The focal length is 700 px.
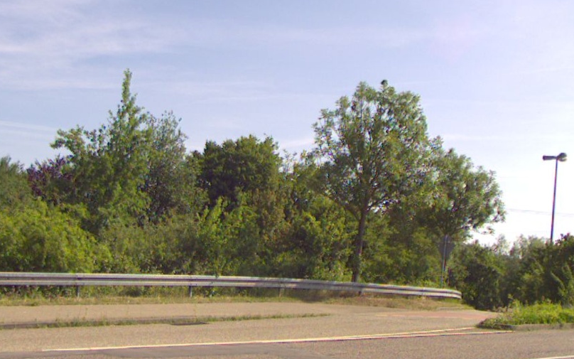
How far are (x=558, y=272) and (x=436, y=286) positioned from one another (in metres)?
21.3

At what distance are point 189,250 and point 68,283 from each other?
18.9 ft

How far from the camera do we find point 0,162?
36.6 m

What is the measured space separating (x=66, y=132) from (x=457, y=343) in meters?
21.3

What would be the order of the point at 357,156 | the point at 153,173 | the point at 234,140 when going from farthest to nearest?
1. the point at 234,140
2. the point at 153,173
3. the point at 357,156

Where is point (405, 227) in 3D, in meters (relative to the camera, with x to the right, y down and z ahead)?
(7.69, 3.13, 47.47)

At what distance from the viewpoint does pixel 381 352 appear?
1075cm

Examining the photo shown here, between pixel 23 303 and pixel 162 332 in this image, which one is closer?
pixel 162 332

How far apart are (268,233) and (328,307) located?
21611 millimetres

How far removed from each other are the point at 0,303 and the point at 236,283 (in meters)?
9.73

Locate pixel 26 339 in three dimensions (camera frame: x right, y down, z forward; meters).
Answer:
(-4.19, 2.44, 10.65)

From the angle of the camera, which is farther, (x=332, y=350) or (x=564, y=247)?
(x=564, y=247)

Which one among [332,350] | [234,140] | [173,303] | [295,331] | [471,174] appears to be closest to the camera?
[332,350]

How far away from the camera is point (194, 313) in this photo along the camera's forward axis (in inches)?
646

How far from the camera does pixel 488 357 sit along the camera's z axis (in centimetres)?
1069

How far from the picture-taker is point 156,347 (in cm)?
1010

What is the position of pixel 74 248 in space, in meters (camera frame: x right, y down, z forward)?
(-5.83, 1.78, 18.60)

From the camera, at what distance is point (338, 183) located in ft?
88.3

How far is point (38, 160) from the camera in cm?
4208

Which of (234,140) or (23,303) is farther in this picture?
(234,140)

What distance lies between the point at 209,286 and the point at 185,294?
1561 millimetres

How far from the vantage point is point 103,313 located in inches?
577

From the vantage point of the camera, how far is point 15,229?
18722 millimetres
